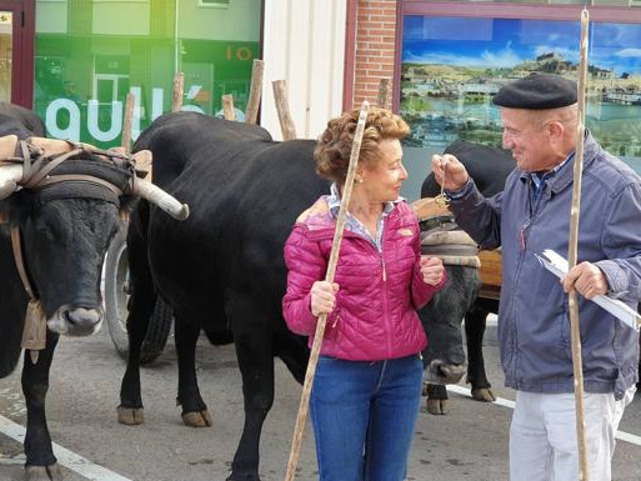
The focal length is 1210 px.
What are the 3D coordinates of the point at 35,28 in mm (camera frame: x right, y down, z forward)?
(-3176, -2368, 13549)

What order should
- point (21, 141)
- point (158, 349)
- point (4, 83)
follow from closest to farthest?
point (21, 141), point (158, 349), point (4, 83)

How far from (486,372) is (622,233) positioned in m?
5.44

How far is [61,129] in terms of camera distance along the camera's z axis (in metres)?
13.7

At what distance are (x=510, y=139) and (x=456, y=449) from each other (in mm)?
3326

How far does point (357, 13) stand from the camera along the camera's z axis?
13.3 meters

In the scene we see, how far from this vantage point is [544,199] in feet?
13.0

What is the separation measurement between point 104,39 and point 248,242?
8367mm

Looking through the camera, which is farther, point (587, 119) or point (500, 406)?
point (587, 119)

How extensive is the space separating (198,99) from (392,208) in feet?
31.6

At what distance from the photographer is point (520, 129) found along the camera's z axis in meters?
3.94

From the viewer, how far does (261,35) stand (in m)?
13.5

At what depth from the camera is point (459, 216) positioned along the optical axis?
441 cm

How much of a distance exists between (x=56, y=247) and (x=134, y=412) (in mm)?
2223

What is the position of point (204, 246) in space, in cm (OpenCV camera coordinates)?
(-62, 3, 644)

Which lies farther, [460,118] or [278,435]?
[460,118]

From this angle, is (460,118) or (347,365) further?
(460,118)

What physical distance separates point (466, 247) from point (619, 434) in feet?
9.46

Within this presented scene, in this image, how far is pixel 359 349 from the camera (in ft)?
13.8

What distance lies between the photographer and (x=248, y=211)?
6.05 metres

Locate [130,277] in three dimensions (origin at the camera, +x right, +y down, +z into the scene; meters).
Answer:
(-1.26, 0.25, 8.04)

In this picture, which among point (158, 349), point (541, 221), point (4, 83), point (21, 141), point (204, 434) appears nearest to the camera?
point (541, 221)

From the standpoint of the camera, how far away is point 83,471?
6.30m
